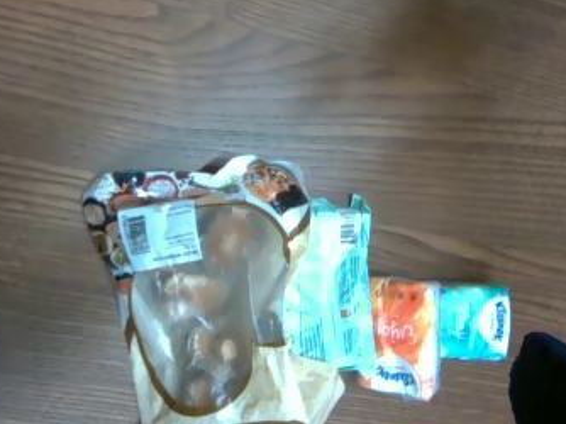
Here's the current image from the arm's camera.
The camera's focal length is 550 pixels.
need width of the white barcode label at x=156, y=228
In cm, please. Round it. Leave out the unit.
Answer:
5
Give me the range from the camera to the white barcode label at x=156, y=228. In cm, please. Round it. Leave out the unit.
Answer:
34
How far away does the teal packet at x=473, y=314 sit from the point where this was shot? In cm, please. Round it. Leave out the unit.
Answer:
40
